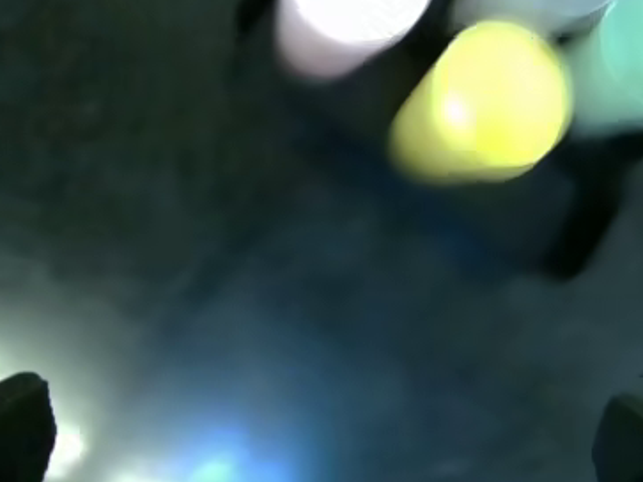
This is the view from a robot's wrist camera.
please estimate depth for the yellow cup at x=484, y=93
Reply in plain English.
Approximately 289 millimetres.

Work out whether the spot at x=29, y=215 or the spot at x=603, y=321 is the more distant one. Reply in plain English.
It would be the spot at x=603, y=321.

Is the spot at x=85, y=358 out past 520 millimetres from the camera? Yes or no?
no

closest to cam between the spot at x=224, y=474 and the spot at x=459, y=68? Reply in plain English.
It looks like the spot at x=459, y=68 is nearer.

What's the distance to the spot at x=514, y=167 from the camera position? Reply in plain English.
Close to 297 millimetres.

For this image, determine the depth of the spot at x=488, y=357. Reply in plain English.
394 millimetres, roughly.

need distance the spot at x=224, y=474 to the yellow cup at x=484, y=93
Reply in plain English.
Estimated: 257 millimetres.

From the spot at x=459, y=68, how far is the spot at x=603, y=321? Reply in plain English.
238 millimetres

